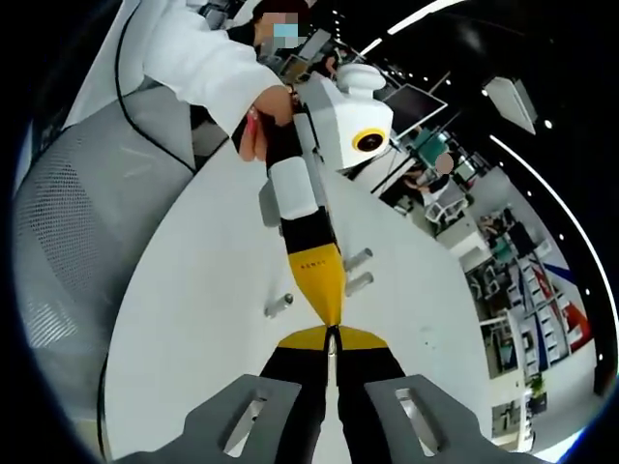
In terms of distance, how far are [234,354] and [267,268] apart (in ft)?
0.451

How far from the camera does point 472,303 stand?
2.561ft

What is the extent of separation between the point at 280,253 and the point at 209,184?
18.0cm

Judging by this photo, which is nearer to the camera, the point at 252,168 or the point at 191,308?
the point at 191,308

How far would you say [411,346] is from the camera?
373 mm

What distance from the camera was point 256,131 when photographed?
140 mm

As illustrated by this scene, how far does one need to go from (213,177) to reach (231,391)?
0.366 meters

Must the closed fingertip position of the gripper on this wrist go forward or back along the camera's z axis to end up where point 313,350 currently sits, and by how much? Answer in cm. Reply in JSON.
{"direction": "back", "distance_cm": 4.6}

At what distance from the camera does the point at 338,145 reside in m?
0.145

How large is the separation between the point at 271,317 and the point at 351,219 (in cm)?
32.7

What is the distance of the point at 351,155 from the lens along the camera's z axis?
0.520 feet

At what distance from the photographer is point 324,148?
0.480 feet

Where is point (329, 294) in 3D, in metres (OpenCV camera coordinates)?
(0.004, 0.030, 0.103)

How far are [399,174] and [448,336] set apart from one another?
1988mm

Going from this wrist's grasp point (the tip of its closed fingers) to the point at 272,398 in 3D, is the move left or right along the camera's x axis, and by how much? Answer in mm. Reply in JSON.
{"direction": "left", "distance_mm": 19}

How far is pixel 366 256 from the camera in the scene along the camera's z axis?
1.161 feet

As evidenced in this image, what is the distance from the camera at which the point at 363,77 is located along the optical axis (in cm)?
11.9

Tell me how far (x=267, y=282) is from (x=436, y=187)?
2454 millimetres

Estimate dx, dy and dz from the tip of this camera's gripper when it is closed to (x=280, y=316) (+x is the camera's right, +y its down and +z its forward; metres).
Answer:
(-0.062, 0.050, 0.139)

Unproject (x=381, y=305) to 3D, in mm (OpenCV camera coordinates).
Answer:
(123, 144, 393)

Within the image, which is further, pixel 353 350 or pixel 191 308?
pixel 191 308

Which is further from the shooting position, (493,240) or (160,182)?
(493,240)

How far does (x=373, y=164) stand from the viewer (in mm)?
2104

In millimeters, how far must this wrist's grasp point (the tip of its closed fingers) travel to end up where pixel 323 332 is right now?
29

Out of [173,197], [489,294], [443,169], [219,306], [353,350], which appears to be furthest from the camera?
[489,294]

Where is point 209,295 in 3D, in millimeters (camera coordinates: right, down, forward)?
(-141, 75, 223)

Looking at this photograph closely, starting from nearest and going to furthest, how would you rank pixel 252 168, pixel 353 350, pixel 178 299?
pixel 353 350
pixel 178 299
pixel 252 168
